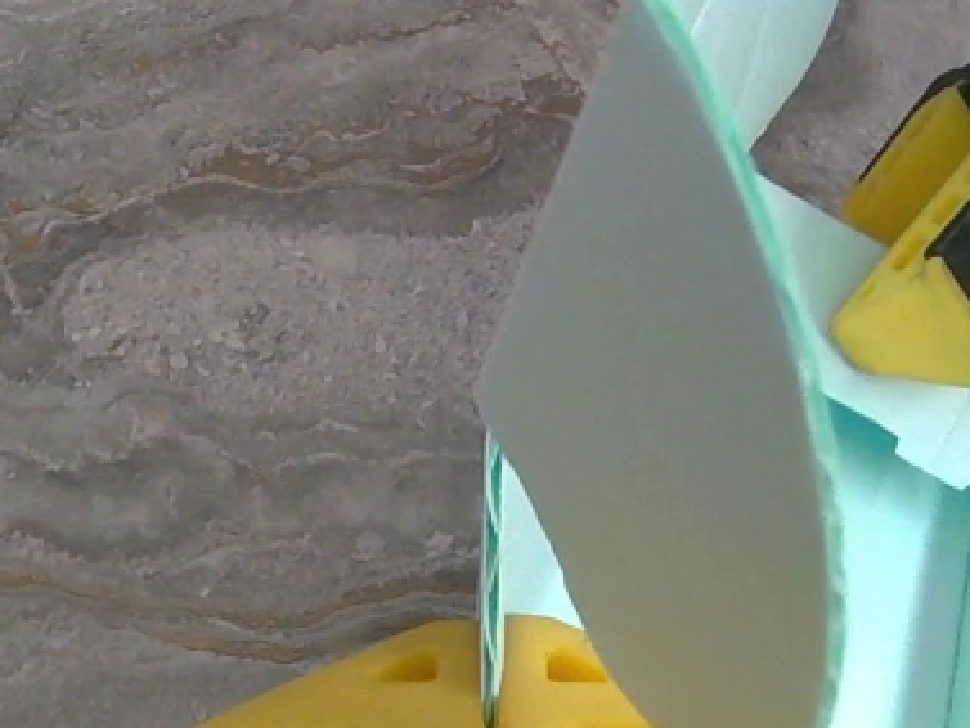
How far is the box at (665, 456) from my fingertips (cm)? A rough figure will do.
4 centimetres
